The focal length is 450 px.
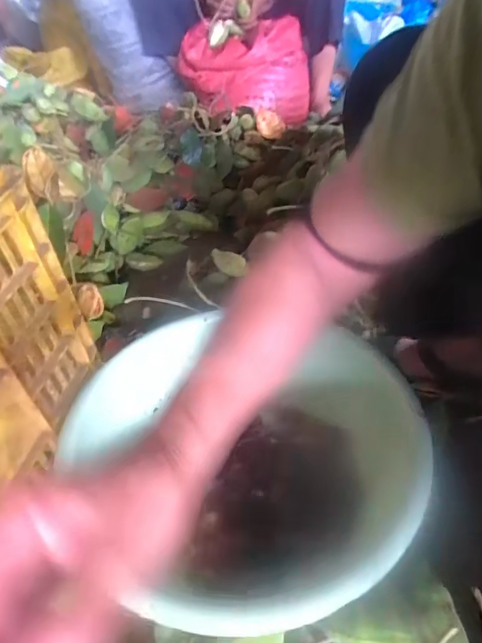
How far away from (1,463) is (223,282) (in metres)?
0.43

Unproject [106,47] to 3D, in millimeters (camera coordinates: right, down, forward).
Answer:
(-408, -830, 1377)

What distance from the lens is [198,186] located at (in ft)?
3.06

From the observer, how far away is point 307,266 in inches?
13.58

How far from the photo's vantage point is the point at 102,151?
38.03 inches

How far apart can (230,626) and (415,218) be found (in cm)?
31.8

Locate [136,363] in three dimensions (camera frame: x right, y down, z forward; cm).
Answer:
(-13.2, 5.2, 57.4)

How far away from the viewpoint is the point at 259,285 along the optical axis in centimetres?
33.4

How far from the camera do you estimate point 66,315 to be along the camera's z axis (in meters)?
0.53

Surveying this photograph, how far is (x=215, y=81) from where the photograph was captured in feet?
4.34

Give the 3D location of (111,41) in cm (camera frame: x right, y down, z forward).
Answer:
(-39.0, -84.6, 137.3)

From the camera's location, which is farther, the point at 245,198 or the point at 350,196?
the point at 245,198

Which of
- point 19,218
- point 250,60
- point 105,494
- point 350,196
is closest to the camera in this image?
point 105,494

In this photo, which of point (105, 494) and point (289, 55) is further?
point (289, 55)

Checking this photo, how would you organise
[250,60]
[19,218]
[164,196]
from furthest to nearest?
1. [250,60]
2. [164,196]
3. [19,218]

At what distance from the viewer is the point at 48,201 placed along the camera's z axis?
29.70 inches

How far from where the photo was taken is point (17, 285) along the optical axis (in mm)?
450

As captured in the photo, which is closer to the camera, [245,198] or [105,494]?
[105,494]

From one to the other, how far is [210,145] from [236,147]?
0.06 m

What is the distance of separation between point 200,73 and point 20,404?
45.51 inches

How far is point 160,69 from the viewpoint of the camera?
144.6 centimetres

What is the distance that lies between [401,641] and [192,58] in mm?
1367

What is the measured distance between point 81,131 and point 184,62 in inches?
20.62
